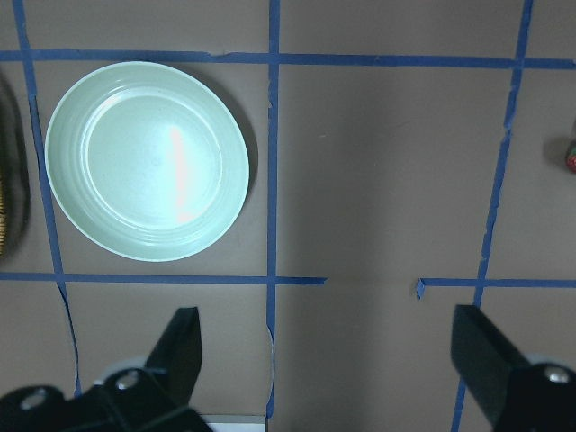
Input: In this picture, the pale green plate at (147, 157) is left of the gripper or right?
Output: left
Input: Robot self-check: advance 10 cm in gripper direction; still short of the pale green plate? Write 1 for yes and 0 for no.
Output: 1
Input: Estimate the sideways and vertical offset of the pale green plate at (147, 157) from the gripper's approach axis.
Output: 16.9 cm left and 3.9 cm up
